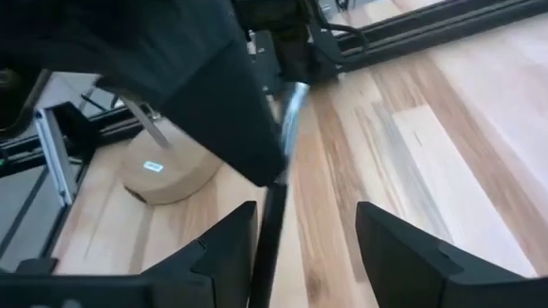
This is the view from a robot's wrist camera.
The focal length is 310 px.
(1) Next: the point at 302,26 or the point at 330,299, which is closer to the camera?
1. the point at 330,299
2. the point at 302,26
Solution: 1
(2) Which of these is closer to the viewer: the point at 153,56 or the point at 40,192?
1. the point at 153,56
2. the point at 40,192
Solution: 1
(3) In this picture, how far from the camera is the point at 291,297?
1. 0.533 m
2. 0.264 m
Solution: 2
